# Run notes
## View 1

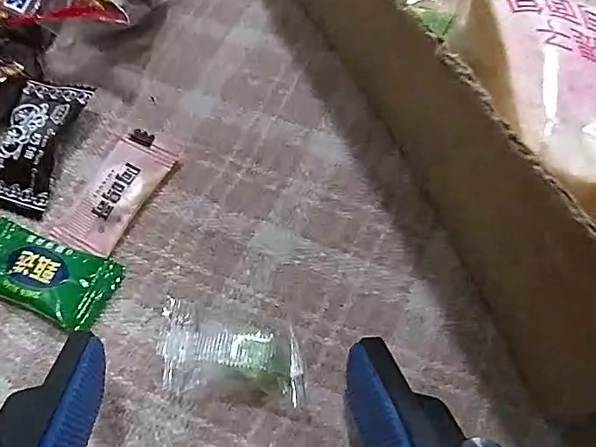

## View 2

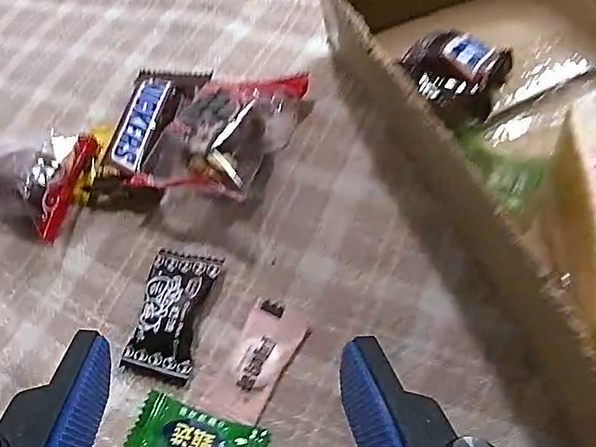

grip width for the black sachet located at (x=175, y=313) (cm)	2.3
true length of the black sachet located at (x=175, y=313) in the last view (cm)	4.9
